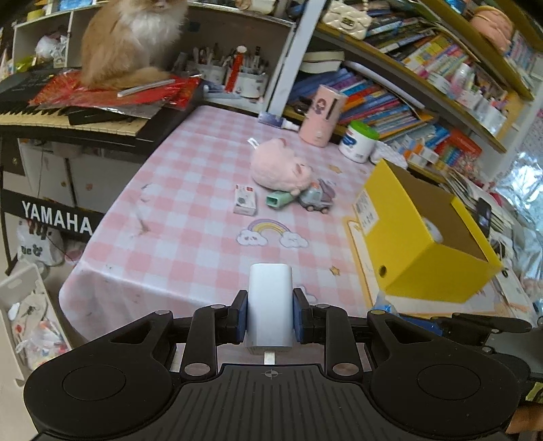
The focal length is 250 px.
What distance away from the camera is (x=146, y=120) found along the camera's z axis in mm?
447

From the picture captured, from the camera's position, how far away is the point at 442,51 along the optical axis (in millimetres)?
533

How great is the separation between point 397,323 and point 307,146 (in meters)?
0.606

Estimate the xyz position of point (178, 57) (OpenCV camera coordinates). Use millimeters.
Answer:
(-307, -575, 636)

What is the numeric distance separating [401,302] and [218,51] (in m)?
0.957

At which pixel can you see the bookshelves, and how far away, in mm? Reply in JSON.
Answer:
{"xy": [424, 68], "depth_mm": 590}

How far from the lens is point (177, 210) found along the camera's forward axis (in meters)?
0.331

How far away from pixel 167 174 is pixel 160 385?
0.382 metres

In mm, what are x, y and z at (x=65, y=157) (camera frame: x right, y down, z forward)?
(-877, -327, 771)

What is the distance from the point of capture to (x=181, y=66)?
2.209ft

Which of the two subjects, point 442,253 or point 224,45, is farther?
point 224,45

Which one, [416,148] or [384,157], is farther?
[416,148]

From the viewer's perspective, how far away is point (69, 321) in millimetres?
274

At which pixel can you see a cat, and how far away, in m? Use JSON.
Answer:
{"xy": [132, 37], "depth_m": 0.387}

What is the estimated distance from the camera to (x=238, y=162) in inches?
18.37

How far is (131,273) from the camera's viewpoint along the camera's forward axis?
24.4 cm

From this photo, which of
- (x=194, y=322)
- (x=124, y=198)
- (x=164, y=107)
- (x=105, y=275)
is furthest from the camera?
(x=164, y=107)

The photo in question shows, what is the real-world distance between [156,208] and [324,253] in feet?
0.810

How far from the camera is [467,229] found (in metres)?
0.418
